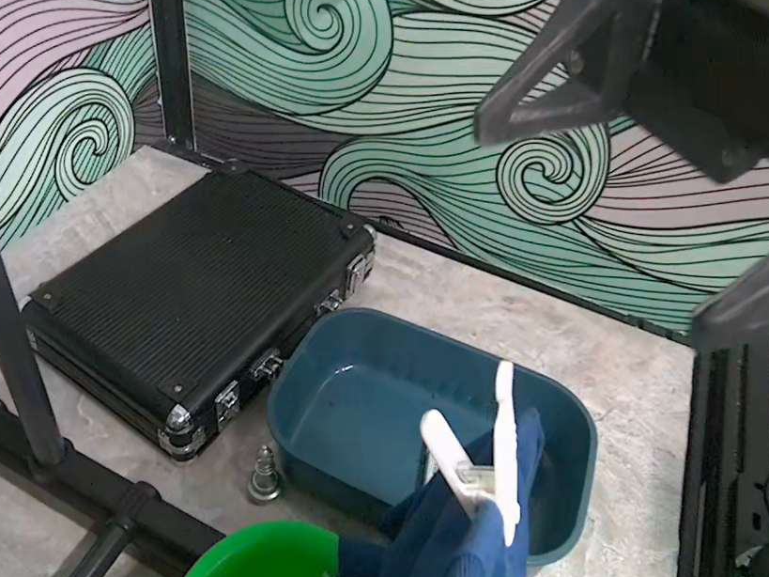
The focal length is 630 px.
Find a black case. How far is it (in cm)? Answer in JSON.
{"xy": [177, 317], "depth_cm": 55.4}
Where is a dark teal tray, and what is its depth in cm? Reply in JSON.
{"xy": [372, 367], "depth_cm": 59.5}
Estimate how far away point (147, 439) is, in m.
0.54
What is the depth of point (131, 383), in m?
0.51
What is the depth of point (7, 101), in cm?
66.2
